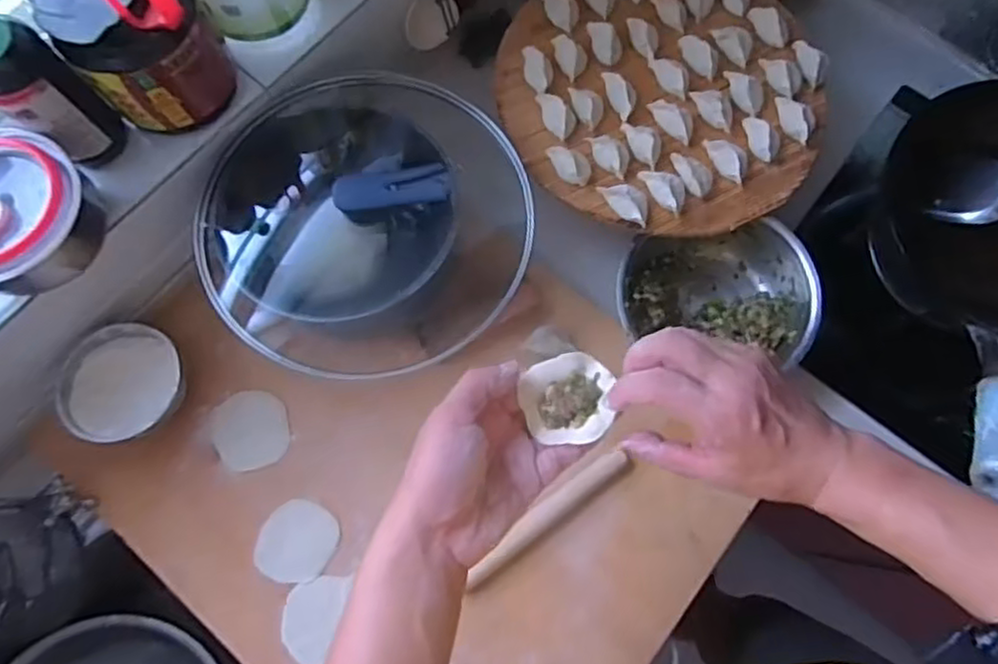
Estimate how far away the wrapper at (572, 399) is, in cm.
50.1
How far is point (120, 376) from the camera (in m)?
0.703
